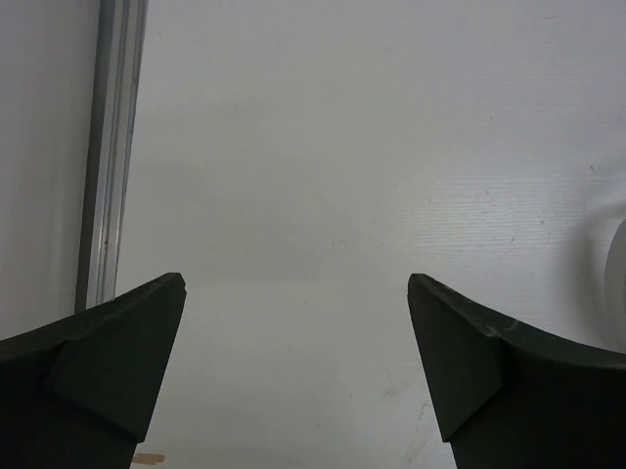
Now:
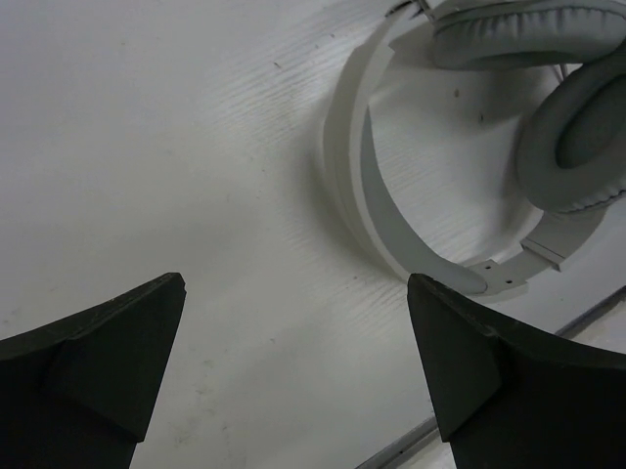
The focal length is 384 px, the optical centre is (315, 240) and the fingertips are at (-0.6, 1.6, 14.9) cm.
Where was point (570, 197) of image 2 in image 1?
out of view
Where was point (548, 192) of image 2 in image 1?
out of view
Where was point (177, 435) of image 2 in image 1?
[388, 387]
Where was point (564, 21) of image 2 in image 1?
out of view
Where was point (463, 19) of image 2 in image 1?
out of view
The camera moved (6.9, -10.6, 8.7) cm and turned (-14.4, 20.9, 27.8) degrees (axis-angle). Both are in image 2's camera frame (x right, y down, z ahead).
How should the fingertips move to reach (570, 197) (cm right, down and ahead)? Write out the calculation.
In image 1: out of view, so can't triangulate
Estimated depth ≈ 23.6 cm
Right of the camera ≈ 15.9 cm
Down from the camera ≈ -2.6 cm
From the fingertips = (right, down, depth) − fingertips = (15.9, -2.6, 23.6) − (-0.6, 1.6, 14.9) = (16.5, -4.2, 8.7) cm
Is that point where the fingertips would close? no
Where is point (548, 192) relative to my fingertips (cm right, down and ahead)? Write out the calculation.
In image 1: out of view, so can't triangulate
Estimated depth ≈ 25.1 cm
Right of the camera ≈ 15.4 cm
Down from the camera ≈ -3.1 cm
From the fingertips = (right, down, depth) − fingertips = (15.4, -3.1, 25.1) − (-0.6, 1.6, 14.9) = (16.0, -4.7, 10.2) cm
Is that point where the fingertips would close? no
